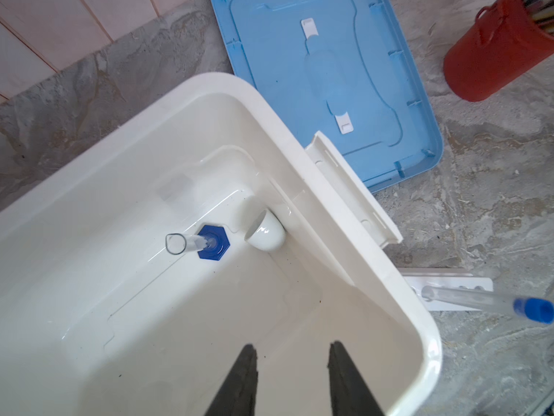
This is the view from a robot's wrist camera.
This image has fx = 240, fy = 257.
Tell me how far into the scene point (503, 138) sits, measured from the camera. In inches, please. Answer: Looks like 14.0in.
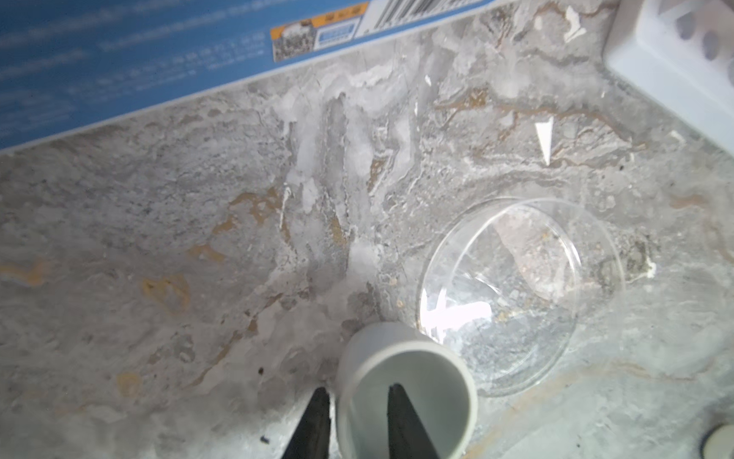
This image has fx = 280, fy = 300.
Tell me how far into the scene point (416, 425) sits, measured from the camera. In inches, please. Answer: Looks like 2.9in.
